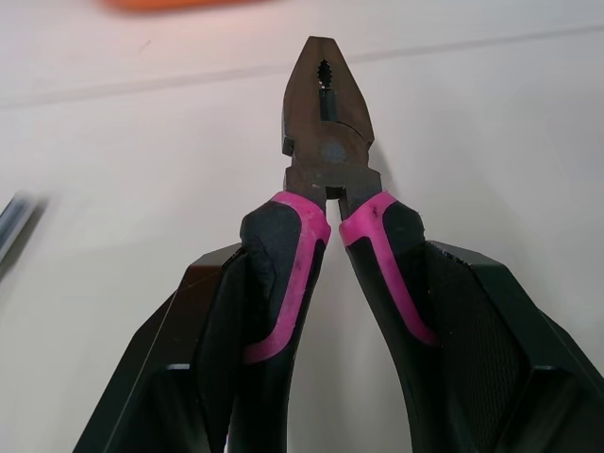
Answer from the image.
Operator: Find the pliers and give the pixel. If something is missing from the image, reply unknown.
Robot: (326, 151)
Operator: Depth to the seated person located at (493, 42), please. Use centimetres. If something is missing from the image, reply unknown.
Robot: unknown
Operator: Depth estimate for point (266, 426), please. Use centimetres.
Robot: 7.3 cm
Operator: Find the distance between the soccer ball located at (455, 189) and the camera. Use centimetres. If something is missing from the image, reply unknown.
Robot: unknown
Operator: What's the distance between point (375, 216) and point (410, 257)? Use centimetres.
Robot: 1.4 cm
